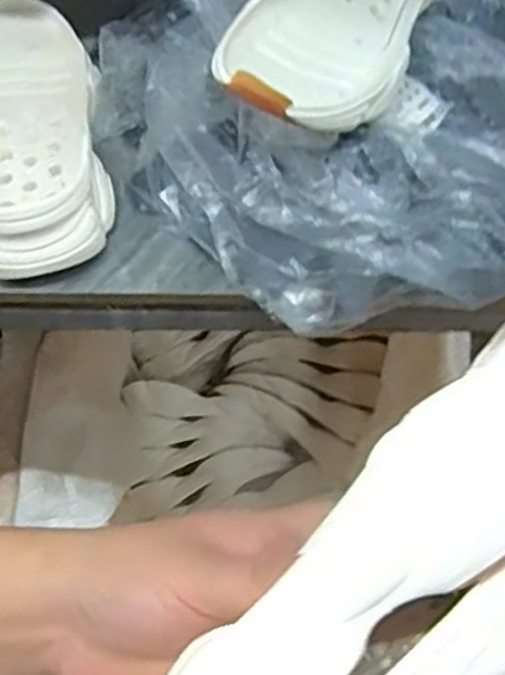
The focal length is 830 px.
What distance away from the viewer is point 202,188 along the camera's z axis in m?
0.486

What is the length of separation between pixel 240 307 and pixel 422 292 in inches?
4.30

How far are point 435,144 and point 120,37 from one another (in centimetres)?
22.4

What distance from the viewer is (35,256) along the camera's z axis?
47.1cm

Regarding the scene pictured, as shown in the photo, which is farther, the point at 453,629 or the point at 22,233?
the point at 22,233

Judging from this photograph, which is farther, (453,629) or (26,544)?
(26,544)

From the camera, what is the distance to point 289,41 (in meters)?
0.488

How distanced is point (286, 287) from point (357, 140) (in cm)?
10.3

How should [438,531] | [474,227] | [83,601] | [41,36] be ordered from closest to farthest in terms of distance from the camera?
[438,531] → [83,601] → [474,227] → [41,36]

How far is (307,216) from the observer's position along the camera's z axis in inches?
17.26

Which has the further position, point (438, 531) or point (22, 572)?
point (22, 572)

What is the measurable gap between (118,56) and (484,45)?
0.824 feet

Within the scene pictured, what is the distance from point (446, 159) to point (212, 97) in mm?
152

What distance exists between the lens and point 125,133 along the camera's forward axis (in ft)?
1.848

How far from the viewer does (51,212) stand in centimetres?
46.3

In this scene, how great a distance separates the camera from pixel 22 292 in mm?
490

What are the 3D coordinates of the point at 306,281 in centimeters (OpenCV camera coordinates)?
(2.9, -3.0, 44.5)

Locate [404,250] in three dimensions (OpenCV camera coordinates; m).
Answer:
(0.081, -0.046, 0.438)

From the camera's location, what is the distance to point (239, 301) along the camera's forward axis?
488mm

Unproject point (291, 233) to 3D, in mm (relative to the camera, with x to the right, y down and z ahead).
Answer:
(21, -56, 442)

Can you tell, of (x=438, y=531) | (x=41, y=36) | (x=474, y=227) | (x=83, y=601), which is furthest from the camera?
(x=41, y=36)

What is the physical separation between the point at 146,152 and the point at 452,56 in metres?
0.221

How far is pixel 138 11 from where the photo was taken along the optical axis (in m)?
0.638
